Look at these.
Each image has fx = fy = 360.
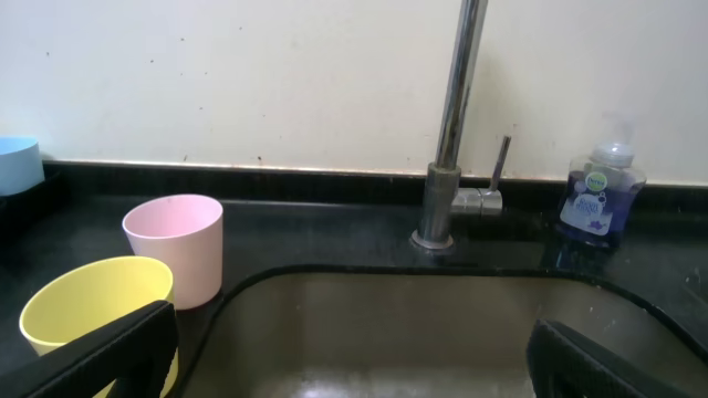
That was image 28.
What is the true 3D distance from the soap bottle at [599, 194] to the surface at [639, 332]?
5.1 inches

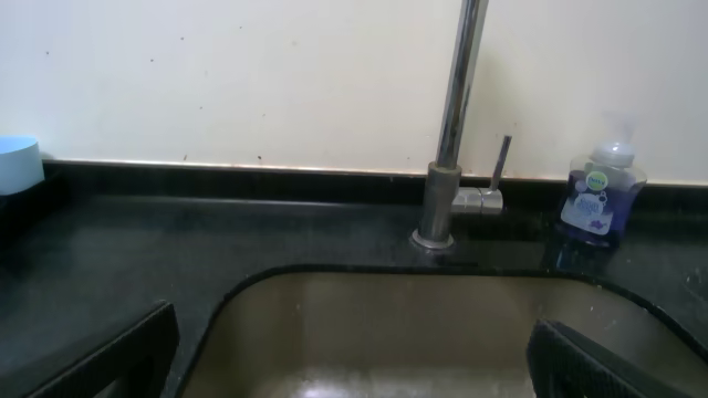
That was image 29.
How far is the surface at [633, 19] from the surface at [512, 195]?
8.2 inches

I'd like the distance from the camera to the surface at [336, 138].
16.7 inches

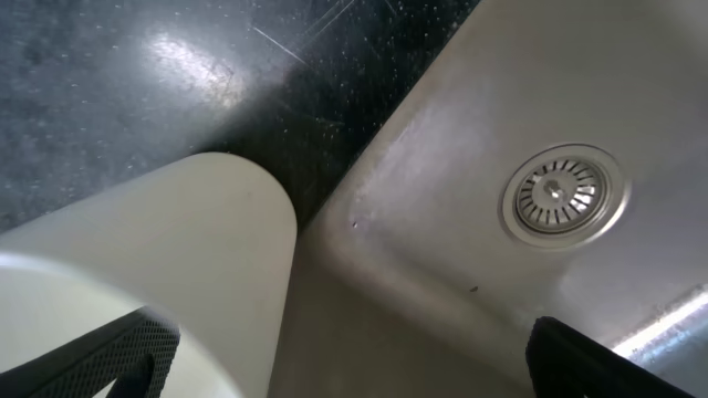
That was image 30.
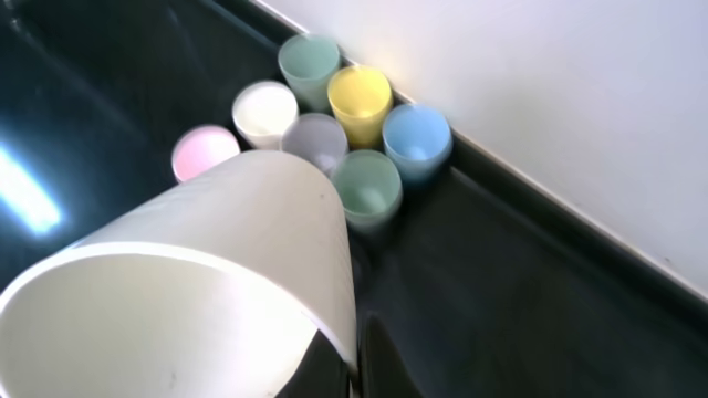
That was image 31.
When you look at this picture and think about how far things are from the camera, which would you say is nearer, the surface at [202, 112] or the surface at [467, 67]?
the surface at [467, 67]

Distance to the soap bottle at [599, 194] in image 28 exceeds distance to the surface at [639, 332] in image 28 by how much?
2.5 inches

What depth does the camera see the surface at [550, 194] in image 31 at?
17.3 inches

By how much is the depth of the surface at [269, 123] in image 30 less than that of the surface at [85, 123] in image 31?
13.5 inches

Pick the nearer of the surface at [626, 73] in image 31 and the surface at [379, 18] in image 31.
the surface at [626, 73] in image 31

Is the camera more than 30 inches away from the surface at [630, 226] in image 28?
nope

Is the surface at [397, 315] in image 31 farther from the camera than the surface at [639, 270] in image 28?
yep

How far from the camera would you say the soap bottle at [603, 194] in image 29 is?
13.6 inches

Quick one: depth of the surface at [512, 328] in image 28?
11.2 inches

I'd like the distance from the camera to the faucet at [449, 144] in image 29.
12.6 inches

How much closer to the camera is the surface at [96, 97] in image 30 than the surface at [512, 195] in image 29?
10.7 inches

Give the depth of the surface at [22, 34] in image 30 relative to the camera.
5.2 inches

